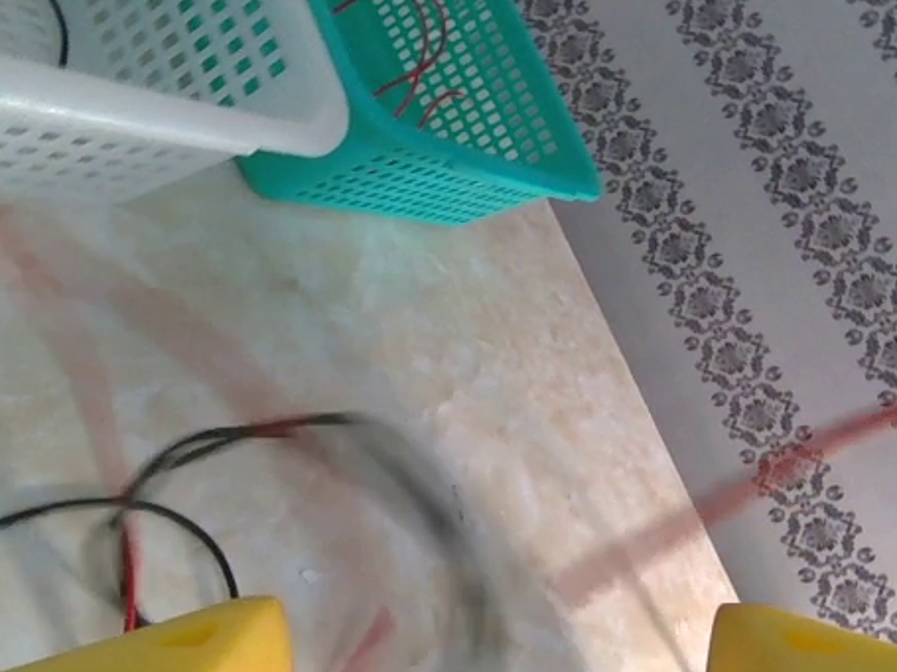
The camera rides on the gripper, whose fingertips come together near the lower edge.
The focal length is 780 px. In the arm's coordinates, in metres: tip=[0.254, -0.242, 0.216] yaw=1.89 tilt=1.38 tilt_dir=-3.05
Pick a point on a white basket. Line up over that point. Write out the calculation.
White basket: pixel (198, 69)
Where the gripper would land: below the image
Gap right in the image ≈ -0.048 m
Gap up in the image ≈ 0.278 m
Image right, in the arm's axes = (cos(yaw), sin(yaw)) = (cos(1.89), sin(1.89)) = (-0.314, 0.949)
Image up, in the arm's axes = (-sin(yaw), cos(yaw)) = (-0.949, -0.314)
Move = gap right · image right + gap up · image up = -0.048 · (-0.314, 0.949) + 0.278 · (-0.949, -0.314) = (-0.249, -0.133) m
Goal = tip + move = (0.254, -0.242) + (-0.249, -0.133) = (0.005, -0.375) m
Length of the move = √((-0.249)² + (-0.133)²) = 0.282 m
Lined up to begin with (within 0.02 m)? 0.282 ≥ 0.02, so no
